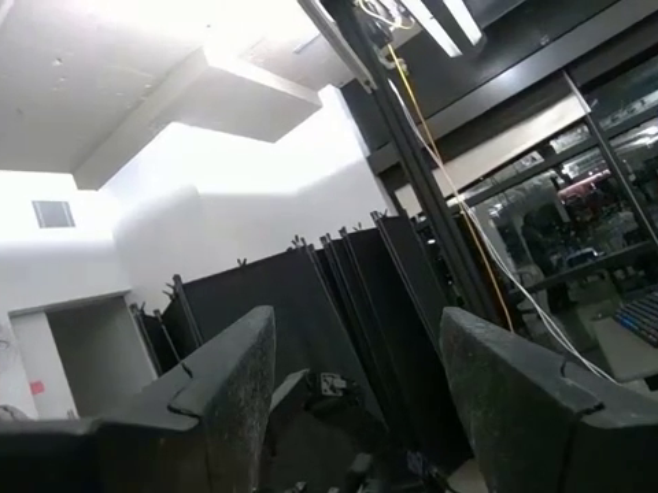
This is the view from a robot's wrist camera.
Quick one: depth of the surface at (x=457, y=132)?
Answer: I'd say 3529 mm.
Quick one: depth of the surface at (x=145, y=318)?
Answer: I'd say 2762 mm.
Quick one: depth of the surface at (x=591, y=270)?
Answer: I'd say 3342 mm.
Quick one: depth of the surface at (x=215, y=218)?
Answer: I'd say 3093 mm.
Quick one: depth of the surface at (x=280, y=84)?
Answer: I'd say 3410 mm.
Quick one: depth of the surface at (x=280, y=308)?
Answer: I'd say 2562 mm.
